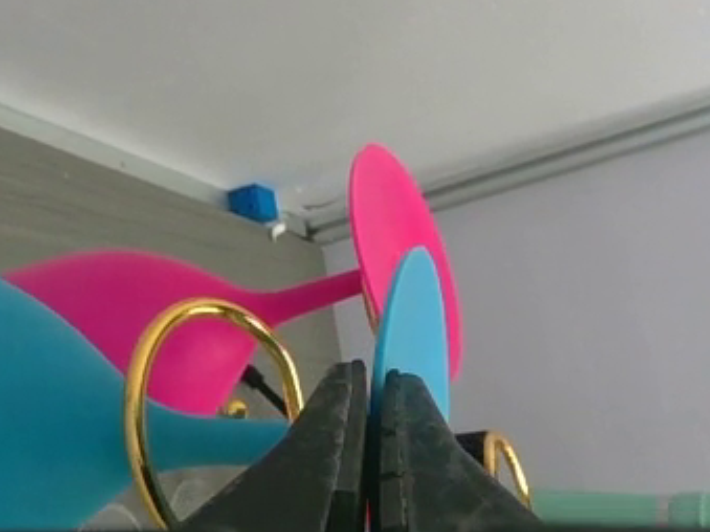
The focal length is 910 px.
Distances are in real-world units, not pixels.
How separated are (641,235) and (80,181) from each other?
22.94 inches

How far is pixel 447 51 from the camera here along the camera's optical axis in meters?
0.714

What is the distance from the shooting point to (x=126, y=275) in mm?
300

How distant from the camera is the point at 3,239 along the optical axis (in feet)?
1.981

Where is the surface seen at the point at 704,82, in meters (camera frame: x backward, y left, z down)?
(-0.891, -0.351, -0.183)

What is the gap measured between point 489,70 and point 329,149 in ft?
0.615

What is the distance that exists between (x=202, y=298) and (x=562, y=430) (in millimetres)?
764

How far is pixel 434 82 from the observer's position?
0.770 metres

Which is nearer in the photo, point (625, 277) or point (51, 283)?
point (51, 283)

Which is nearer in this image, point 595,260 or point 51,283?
point 51,283

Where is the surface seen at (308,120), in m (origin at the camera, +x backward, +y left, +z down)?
(-0.794, 0.039, -0.127)

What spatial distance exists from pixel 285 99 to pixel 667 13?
1.042 ft

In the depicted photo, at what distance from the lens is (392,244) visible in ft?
0.858

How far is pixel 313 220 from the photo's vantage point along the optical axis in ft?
3.546

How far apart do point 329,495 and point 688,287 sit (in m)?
0.919

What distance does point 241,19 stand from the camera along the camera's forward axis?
61.0 centimetres

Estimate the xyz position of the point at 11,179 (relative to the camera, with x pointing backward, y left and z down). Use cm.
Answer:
(-62.8, 23.5, -6.0)

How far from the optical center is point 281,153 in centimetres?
86.6

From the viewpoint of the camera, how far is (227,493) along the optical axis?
3.51 inches

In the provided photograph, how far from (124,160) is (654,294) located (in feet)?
1.822
